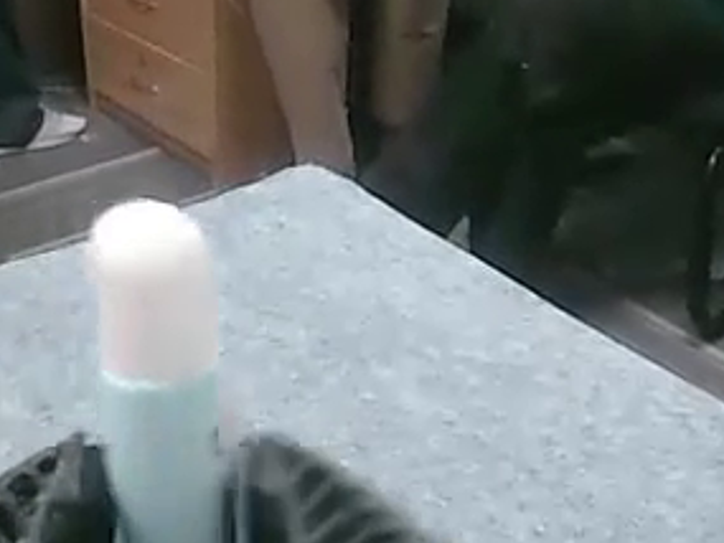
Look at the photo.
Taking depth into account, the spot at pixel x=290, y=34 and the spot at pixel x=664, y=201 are 66.0 centimetres apart.
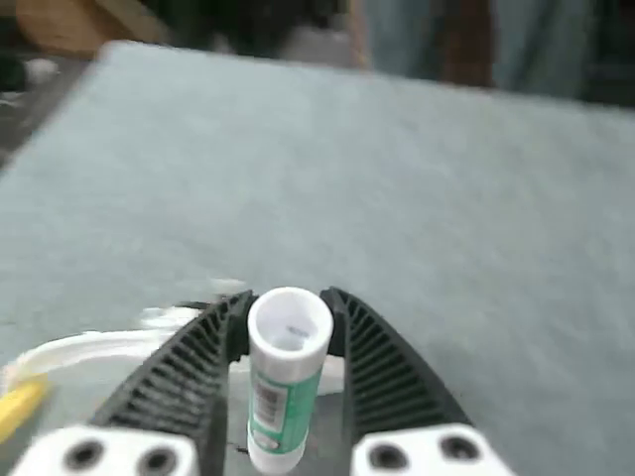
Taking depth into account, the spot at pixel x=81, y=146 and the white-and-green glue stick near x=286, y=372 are 64.2 centimetres apart.
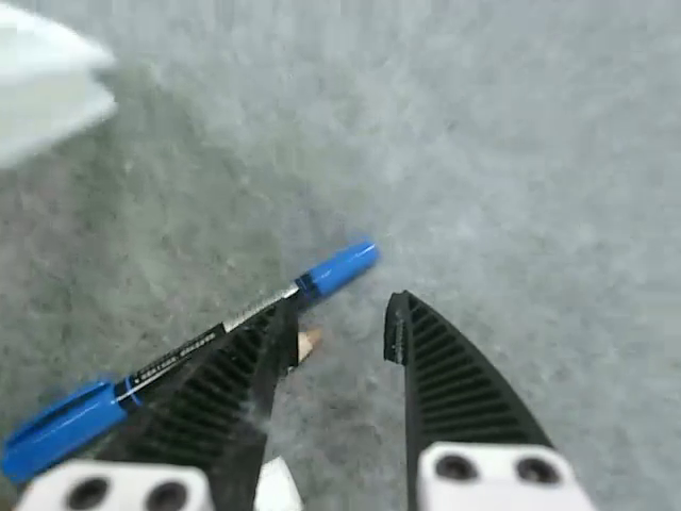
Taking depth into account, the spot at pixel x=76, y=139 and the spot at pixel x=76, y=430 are 9.5 centimetres apart.
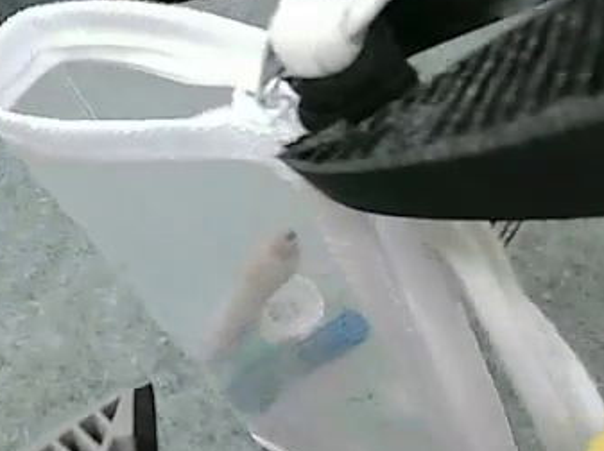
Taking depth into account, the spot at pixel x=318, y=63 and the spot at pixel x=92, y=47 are 9.3 centimetres apart.
